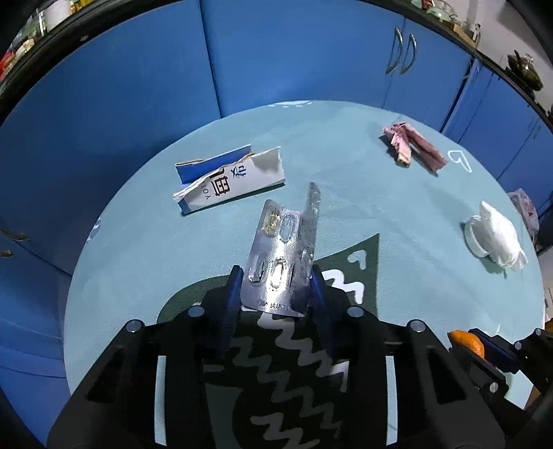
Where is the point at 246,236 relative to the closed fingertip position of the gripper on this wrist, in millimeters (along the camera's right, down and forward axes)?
(-20, -25, 14)

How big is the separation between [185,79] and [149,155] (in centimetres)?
9.9

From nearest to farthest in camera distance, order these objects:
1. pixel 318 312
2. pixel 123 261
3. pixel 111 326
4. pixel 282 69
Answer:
1. pixel 318 312
2. pixel 111 326
3. pixel 123 261
4. pixel 282 69

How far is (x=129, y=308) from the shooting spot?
117 millimetres

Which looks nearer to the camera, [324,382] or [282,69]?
[324,382]

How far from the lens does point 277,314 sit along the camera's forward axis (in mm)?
114

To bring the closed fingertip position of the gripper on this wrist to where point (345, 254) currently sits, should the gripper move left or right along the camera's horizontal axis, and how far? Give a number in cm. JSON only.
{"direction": "right", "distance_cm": 4.6}

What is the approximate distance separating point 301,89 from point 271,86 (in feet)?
0.177

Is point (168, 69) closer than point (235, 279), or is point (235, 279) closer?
point (235, 279)

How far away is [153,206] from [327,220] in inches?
5.63

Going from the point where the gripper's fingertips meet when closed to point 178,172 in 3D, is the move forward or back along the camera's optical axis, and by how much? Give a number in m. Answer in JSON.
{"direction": "forward", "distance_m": 0.024}

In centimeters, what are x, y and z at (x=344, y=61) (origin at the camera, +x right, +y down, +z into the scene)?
(10.8, -25.2, 25.2)

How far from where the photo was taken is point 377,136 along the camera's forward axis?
204mm

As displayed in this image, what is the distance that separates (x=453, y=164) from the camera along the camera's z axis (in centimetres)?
18.8

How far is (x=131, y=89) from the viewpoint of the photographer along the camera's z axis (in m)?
0.144

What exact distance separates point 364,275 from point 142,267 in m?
0.156

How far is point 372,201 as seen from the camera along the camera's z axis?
158 mm

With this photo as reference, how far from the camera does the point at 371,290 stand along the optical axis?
12.2 cm

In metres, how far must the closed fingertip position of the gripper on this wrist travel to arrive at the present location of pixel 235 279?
0.033

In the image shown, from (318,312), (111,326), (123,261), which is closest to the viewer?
(318,312)

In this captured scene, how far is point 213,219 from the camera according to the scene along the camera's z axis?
0.153m

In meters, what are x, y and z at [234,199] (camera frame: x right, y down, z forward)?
(-0.031, -0.018, 0.161)

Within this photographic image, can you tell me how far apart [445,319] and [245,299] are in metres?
0.143

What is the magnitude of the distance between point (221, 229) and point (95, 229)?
0.454ft

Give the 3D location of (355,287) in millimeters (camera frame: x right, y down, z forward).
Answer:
(51, 41, 124)

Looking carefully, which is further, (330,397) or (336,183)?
(336,183)

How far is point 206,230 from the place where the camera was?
148 mm
